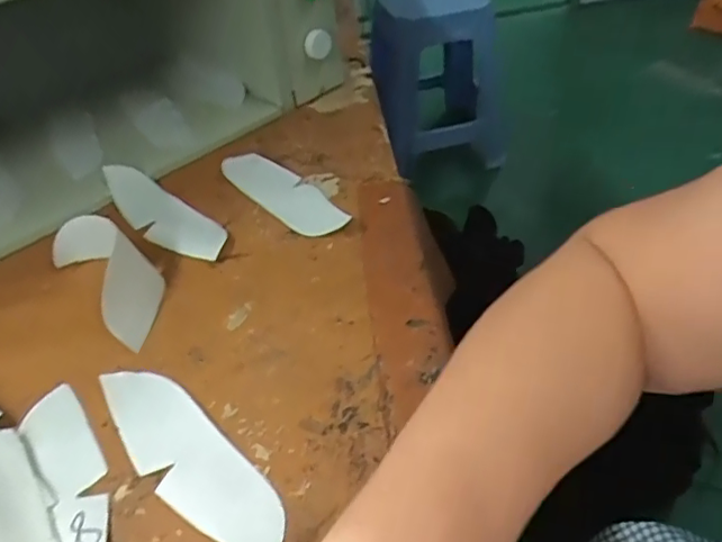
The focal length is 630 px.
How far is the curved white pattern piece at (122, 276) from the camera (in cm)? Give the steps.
Edge pixels: (62, 225), (153, 323)
Physical size ≈ 11.8 cm
Size in the image = √((153 - 62)² + (323 - 225)²) = 134 px
Distance = focal length · physical size / size in the image = 630 · 11.8 / 134 = 55.5 cm
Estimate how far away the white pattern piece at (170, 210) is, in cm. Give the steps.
Edge pixels: (102, 169), (221, 249)
Physical size ≈ 15.2 cm
Size in the image = √((221 - 102)² + (249 - 169)²) = 143 px
Distance = focal length · physical size / size in the image = 630 · 15.2 / 143 = 67.0 cm
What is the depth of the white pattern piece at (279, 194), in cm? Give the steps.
Edge pixels: (232, 156), (332, 232)
Physical size ≈ 13.3 cm
Size in the image = √((332 - 232)² + (232 - 156)²) = 126 px
Distance = focal length · physical size / size in the image = 630 · 13.3 / 126 = 66.5 cm
